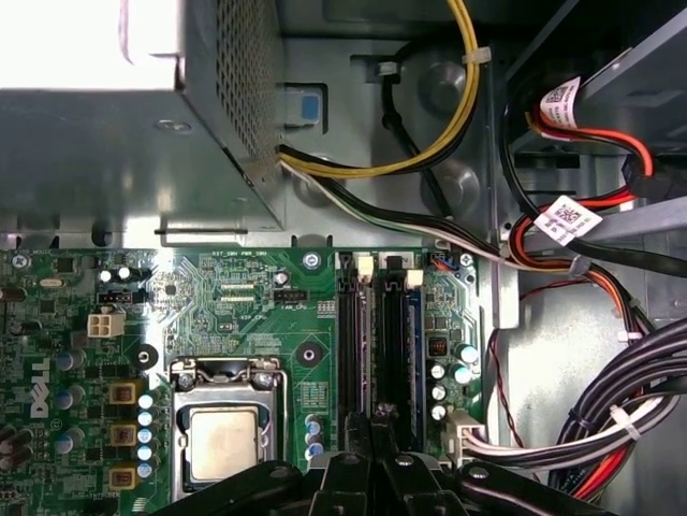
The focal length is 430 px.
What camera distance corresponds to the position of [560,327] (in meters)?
0.219

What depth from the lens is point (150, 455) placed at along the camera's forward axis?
0.605 ft

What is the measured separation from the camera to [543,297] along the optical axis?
0.719ft

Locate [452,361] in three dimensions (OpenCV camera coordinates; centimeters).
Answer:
(5.0, 4.4, 19.4)

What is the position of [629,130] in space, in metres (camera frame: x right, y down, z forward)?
(0.122, -0.057, 0.179)

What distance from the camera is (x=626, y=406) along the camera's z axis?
0.149 meters

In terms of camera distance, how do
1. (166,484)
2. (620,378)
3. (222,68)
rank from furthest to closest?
(166,484) > (620,378) > (222,68)

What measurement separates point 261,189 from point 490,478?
0.099 metres

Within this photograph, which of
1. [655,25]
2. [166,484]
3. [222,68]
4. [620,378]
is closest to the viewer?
[222,68]

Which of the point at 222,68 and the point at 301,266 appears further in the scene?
the point at 301,266

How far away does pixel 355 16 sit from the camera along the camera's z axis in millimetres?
200

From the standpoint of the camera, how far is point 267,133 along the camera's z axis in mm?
148

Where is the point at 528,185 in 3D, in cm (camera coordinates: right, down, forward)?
(9.3, -3.9, 21.1)

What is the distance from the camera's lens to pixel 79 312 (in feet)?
0.633

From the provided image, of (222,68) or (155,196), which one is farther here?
(155,196)

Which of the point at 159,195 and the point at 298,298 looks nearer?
the point at 159,195

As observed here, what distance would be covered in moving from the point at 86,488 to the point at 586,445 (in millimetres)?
208

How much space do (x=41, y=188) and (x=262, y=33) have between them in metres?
0.081

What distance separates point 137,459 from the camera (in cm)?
18.6

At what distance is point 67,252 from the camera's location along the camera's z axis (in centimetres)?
19.5

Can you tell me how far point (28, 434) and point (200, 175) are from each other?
0.167m

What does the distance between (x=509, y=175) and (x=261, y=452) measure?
0.503 ft

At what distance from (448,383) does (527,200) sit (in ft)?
0.295
